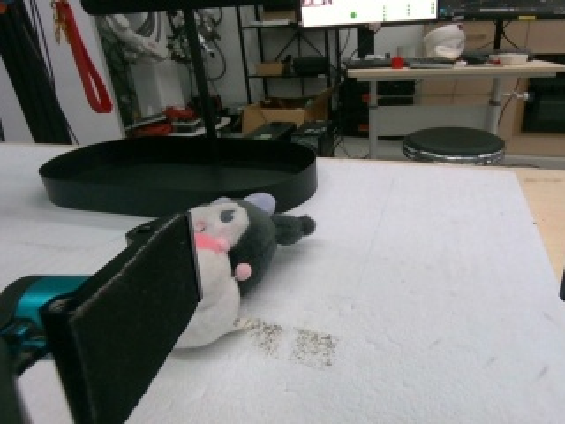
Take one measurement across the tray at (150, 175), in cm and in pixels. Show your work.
True size ≈ 25.5 cm
Edges: (43, 181), (315, 170)
Apparent size = √((315 - 43)² + (181 - 170)²) = 272 px
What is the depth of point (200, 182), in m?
0.419
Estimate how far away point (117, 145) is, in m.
0.473
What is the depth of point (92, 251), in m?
0.291
